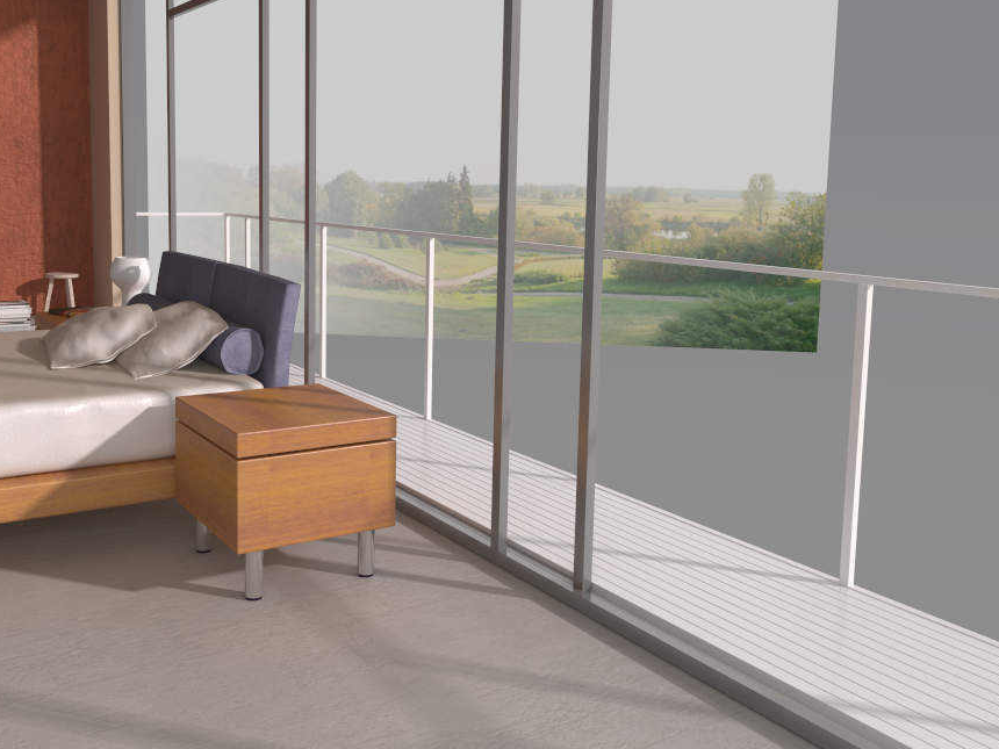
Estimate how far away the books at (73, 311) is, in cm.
584.4
